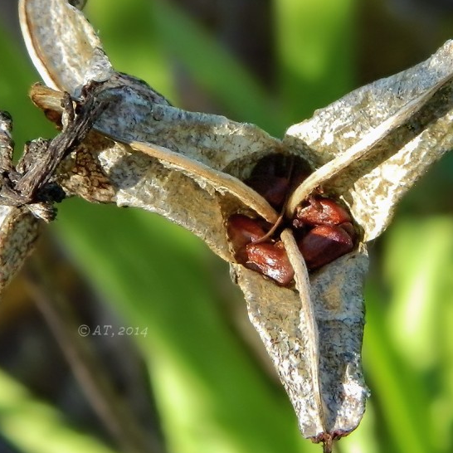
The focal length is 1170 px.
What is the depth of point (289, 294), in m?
0.106
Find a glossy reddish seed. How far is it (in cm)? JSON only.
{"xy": [324, 245], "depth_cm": 10.8}
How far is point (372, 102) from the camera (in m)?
0.104
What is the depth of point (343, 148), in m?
0.107
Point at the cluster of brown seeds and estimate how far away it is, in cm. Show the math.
Location: (306, 223)
Edges: (246, 183), (336, 258)
Size in pixels = √((336 − 246)² + (258 − 183)²) = 117 px
Physical size ≈ 1.1 cm
Distance = focal length × physical size ÷ size in pixels = 1170 × 1.1 ÷ 117 = 11.0 cm
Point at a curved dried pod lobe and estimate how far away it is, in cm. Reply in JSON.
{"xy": [58, 14], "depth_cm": 11.3}
